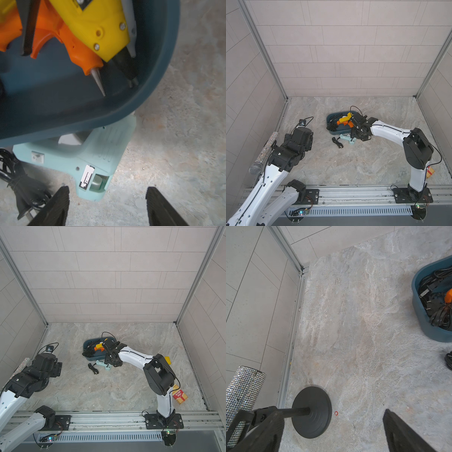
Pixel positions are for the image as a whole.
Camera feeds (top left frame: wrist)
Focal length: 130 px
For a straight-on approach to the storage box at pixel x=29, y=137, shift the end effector 6 centimetres left and 4 centimetres up.
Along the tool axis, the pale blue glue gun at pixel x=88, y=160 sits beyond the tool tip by 4 centimetres.
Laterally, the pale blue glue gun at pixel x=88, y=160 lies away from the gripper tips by 2 centimetres left.
